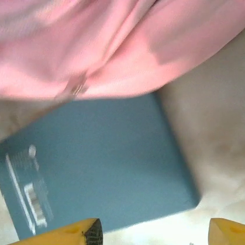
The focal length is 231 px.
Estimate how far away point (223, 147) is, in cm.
13.5
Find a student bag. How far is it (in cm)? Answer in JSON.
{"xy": [84, 47], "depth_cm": 9.7}
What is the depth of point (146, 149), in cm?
13.6
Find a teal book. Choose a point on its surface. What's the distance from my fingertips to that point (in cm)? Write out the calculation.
Where the fingertips would meet: at (155, 229), depth ≈ 9.3 cm
Teal book: at (102, 164), depth ≈ 14.8 cm
Ahead = object depth - fingertip depth = 14.8 - 9.3 = 5.5 cm
Right of the fingertips ≈ -3.4 cm
Down from the fingertips ≈ -2.1 cm
Straight-line distance = √(ahead² + right² + down²) = √(5.5² + (-3.4)² + (-2.1)²) = 6.8 cm
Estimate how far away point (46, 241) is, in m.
0.072
